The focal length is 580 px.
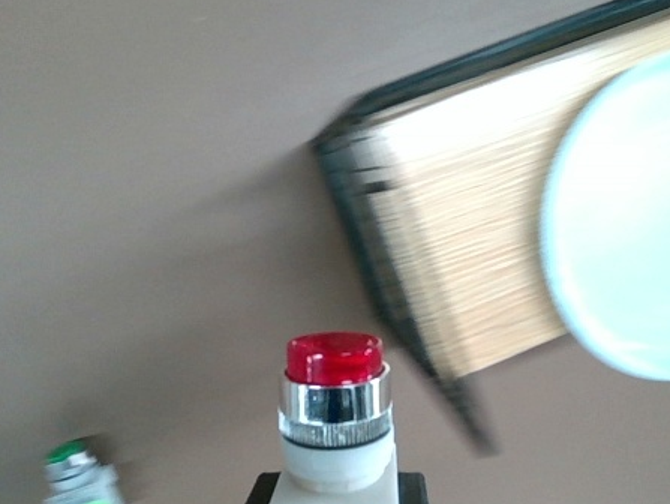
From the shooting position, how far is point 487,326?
320mm

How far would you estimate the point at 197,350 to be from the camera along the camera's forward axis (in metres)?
0.47

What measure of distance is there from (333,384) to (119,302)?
367 millimetres

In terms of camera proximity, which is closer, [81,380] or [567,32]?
[567,32]

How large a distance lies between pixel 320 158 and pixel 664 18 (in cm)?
24.9

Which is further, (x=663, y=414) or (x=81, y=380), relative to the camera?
(x=663, y=414)

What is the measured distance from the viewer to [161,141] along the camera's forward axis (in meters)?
0.45

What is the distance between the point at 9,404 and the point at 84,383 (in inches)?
2.26

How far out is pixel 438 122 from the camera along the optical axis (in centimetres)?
30.1

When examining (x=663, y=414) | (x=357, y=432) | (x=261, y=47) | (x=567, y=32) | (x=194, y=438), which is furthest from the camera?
(x=663, y=414)

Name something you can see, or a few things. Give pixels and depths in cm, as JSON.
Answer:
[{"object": "small green-capped push-button switch", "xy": [80, 485], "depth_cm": 44.9}]

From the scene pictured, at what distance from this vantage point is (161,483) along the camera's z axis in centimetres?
48.1

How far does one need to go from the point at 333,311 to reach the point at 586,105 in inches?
9.97

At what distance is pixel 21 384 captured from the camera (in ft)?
1.51

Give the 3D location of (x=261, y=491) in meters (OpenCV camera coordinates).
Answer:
(-0.019, 0.061, 0.147)

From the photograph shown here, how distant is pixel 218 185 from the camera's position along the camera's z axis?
456 mm

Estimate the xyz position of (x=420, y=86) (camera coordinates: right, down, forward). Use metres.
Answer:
(0.044, -0.084, 0.299)

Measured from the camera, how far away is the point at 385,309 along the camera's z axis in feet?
1.59
